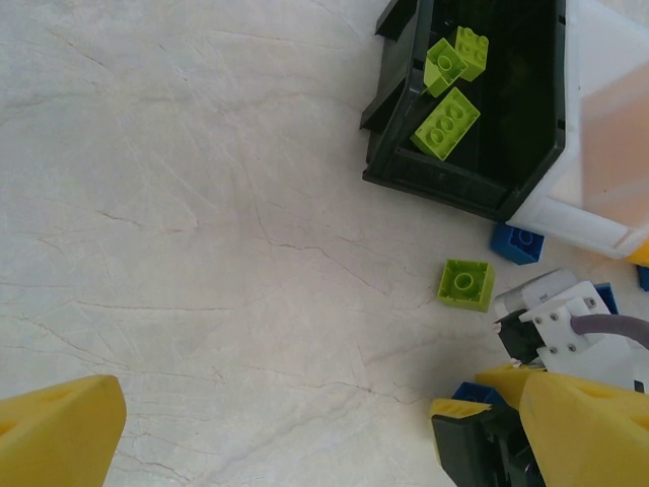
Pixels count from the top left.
(1) Using clock directions with 12 straight ahead, is the blue lego @ (519,246) nearer 9 o'clock or 3 o'clock for someone behind the camera facing the same way?
Solution: 3 o'clock
(2) If a tag for the gripper must sit beside it facing away from the blue lego @ (519,246), should it go on the gripper's left or right side?
Solution: left
